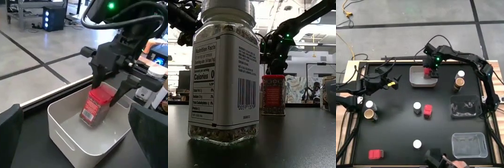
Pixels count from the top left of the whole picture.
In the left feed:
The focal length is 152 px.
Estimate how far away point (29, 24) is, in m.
4.027
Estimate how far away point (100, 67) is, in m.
0.335
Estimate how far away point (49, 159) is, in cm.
30.4
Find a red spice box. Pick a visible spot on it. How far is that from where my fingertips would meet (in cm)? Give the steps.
Where the fingertips would meet: pixel (76, 111), depth ≈ 11.0 cm
Red spice box: pixel (96, 107), depth ≈ 33.4 cm
Forward = object depth - fingertip depth = 33.4 - 11.0 = 22.4 cm
Right of the fingertips ≈ 6.6 cm
Down from the fingertips ≈ 3.0 cm
Distance = sqrt(forward^2 + right^2 + down^2) = sqrt(22.4^2 + 6.6^2 + 3.0^2) = 23.5 cm
